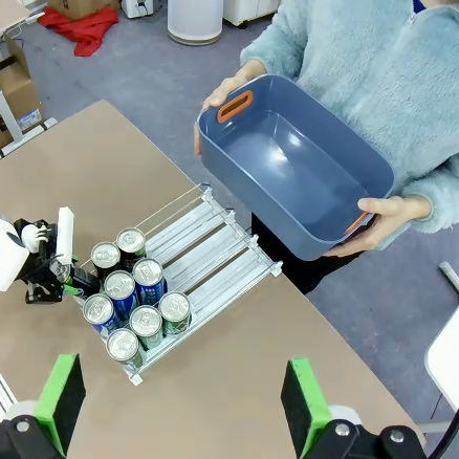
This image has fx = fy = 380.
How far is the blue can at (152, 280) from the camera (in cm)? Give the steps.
Physical size ≈ 4.5 cm
Endpoints: (137, 285), (164, 278)
Size in pixels = sqrt((164 - 137)^2 + (285 - 278)^2) = 28 px
Depth = focal length * physical size / size in pixels = 380 * 4.5 / 28 = 61.1 cm
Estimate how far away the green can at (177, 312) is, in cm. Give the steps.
Physical size ≈ 4.7 cm
Endpoints: (161, 316), (190, 310)
Size in pixels = sqrt((190 - 161)^2 + (316 - 310)^2) = 30 px
Depth = focal length * physical size / size in pixels = 380 * 4.7 / 30 = 59.5 cm
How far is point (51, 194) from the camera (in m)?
0.864
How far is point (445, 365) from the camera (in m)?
0.689
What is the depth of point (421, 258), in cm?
177.6
